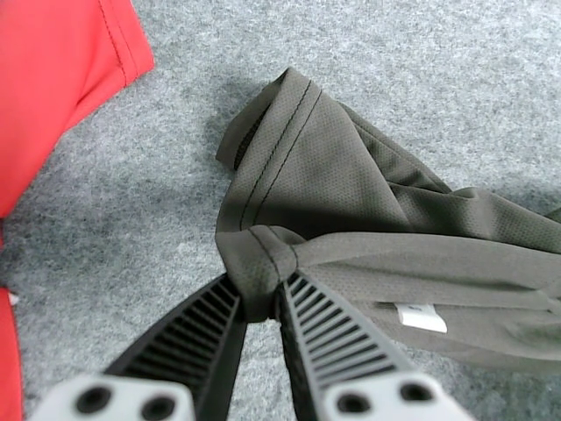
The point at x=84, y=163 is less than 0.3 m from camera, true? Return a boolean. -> true
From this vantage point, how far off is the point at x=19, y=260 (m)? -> Somewhere near 0.18 m.
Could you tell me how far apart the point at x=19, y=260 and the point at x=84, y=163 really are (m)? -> It comes to 0.05 m.
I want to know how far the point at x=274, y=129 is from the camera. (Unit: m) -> 0.18 m.
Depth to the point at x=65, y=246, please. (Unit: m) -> I'd say 0.18 m.
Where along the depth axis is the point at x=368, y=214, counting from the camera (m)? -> Somewhere near 0.19 m.
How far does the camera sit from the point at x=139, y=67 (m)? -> Looks like 0.20 m.
